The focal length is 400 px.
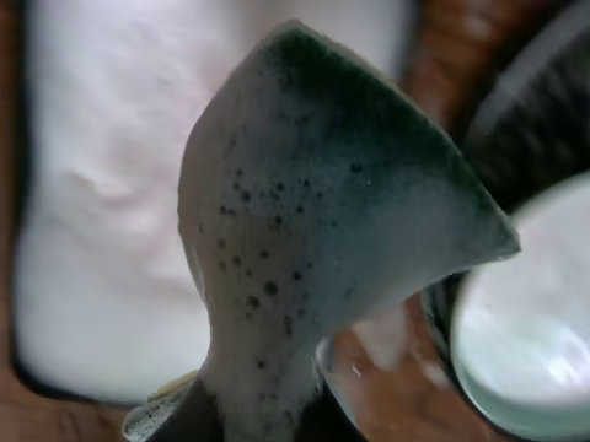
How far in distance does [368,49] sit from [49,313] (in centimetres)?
22.0

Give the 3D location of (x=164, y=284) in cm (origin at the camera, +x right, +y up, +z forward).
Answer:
(-7.3, -3.5, 21.7)

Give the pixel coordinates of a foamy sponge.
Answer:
[317,233]

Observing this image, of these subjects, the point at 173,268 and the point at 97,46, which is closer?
the point at 97,46

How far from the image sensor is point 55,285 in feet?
0.68

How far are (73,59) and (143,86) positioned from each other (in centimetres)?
3.5

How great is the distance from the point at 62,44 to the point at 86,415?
25.2 centimetres

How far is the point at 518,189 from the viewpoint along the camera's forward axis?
261 mm

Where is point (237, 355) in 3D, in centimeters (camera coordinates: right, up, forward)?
(-1.1, -2.5, 7.2)

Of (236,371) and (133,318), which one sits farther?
(133,318)

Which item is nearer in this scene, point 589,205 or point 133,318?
point 133,318

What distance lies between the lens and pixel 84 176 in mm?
200

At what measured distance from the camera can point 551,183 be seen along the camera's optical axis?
0.26 m

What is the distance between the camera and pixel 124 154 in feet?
0.65

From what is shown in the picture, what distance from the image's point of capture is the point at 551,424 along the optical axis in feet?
1.00

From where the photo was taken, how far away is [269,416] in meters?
0.07

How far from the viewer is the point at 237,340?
0.238 ft

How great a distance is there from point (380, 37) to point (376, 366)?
8.53 inches
